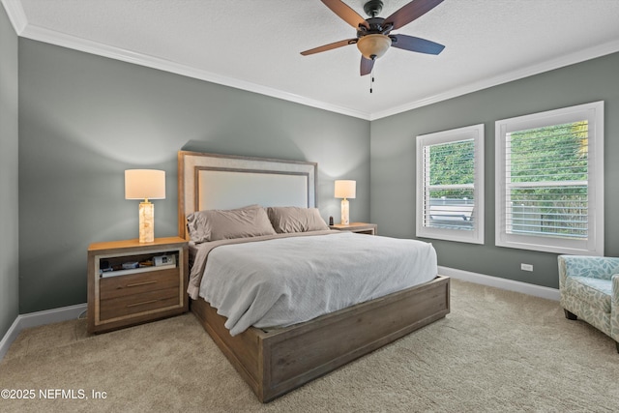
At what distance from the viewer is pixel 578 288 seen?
2.54 m

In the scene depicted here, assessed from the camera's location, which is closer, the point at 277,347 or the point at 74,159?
the point at 277,347

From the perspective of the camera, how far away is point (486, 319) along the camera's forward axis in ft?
9.14

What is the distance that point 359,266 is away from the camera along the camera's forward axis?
7.07 ft

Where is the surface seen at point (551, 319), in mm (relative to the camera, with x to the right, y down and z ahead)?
(2310, 1079, 2764)

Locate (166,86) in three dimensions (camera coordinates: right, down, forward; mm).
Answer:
(-1646, -1384, 3346)

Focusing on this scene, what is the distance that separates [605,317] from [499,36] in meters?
2.58

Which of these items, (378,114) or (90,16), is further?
(378,114)

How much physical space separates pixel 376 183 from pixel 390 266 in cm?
323

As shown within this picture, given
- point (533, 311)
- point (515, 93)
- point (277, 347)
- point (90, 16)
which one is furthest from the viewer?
point (515, 93)

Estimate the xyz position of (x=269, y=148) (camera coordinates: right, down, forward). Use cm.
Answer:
(-58, -84, 420)

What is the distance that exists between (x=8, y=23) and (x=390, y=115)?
15.6 feet

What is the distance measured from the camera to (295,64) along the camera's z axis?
3.37m

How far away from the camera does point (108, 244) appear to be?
273cm

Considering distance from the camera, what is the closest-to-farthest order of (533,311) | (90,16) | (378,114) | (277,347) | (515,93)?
(277,347)
(90,16)
(533,311)
(515,93)
(378,114)

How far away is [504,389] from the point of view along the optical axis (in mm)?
1774

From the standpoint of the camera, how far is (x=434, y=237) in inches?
177

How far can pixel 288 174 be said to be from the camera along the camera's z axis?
4.27 meters

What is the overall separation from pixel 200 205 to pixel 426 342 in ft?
9.03

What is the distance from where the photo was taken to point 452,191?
170 inches

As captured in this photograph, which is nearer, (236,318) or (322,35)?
(236,318)

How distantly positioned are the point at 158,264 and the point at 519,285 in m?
4.14

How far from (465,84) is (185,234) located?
13.6 feet
